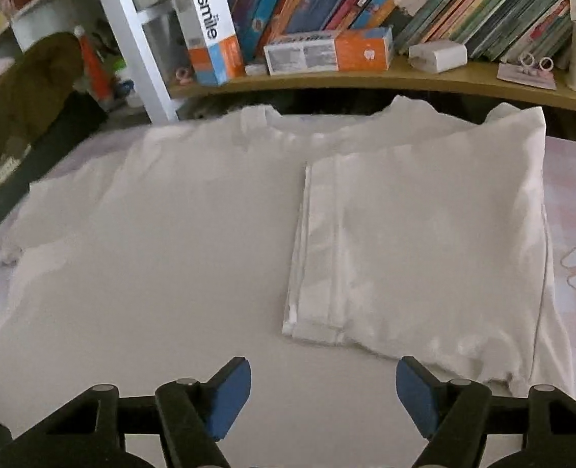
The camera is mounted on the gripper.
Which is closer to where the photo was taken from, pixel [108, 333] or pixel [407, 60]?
Pixel [108, 333]

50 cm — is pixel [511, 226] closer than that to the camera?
Yes

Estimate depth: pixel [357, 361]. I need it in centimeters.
19.7 cm

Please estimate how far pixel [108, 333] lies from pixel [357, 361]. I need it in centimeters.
18.3 cm

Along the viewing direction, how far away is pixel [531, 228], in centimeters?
23.0 cm

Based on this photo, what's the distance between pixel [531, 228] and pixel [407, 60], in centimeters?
26.6 cm

